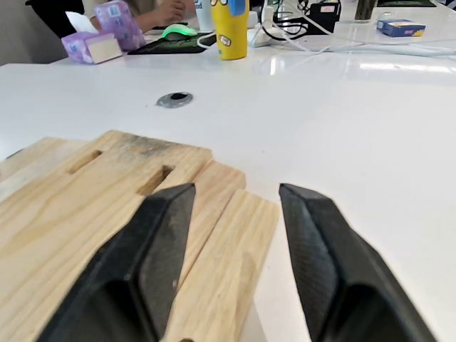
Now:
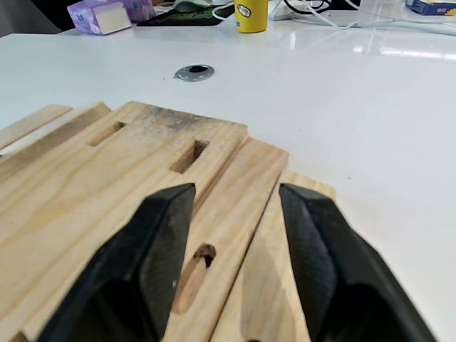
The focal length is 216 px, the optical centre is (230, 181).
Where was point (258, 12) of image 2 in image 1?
[237, 41]
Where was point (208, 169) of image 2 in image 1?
hidden
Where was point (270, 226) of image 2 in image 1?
[216, 241]
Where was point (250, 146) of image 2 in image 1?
[212, 168]
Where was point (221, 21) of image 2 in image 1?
[205, 49]
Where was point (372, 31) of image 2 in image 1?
[344, 55]
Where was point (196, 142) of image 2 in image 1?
[164, 166]
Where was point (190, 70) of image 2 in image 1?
[171, 97]
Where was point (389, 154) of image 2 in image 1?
[339, 172]
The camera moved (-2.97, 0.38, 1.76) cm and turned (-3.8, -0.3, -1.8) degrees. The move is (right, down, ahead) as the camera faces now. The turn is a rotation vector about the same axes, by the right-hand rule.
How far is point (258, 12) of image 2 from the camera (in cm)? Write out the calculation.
In image 1: (237, 41)
Lens distortion: small
Corrected for the turn = (237, 41) rotated by (3.8, 0.3, 1.8) degrees = (243, 20)
Disparity in x = 243 - 258 = -15 px
Pixels from centre = 243 - 230 = 13 px
Depth = (focal length * move right - pixels from centre * move ahead) / disparity = (216 * (-2.97) - 13 * 1.76) / (-15) = (-641.52 - 22.88) / (-15) = -664.4 / (-15) = 44.3 cm
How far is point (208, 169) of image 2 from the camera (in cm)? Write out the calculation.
In image 1: hidden, so can't triangulate
Estimated depth ≈ 14.7 cm
